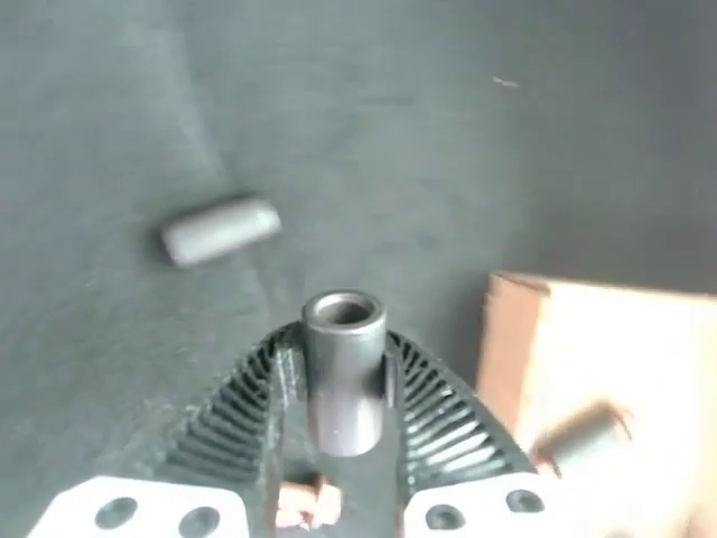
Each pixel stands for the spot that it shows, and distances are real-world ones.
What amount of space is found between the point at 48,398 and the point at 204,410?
0.142 meters

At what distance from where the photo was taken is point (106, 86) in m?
0.195

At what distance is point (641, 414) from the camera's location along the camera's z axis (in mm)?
285

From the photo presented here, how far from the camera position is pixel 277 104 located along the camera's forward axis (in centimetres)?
21.7

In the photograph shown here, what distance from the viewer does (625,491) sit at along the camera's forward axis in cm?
28.8

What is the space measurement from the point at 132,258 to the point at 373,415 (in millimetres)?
130

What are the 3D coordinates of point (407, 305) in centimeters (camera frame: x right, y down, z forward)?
(2.5, 2.1, 24.7)

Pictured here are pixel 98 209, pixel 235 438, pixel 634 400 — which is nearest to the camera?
pixel 235 438

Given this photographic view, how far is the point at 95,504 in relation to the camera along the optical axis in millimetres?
72

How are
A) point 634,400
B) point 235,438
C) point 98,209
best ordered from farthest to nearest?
point 634,400 → point 98,209 → point 235,438

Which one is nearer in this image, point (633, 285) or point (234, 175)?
point (234, 175)

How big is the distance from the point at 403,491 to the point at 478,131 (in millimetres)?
204

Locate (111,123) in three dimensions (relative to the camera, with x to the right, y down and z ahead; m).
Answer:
(-0.094, -0.054, 0.197)

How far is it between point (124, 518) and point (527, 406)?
19.4cm

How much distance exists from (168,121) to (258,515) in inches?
6.62

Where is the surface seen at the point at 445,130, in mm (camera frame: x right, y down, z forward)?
(43, -64, 245)

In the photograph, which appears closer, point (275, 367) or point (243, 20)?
point (275, 367)

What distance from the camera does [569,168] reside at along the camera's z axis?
0.270 meters

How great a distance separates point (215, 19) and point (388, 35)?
75 millimetres

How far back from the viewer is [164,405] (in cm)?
21.4

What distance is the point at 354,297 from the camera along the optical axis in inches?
4.81

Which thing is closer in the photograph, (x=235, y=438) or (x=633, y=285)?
(x=235, y=438)

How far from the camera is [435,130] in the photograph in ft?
0.798
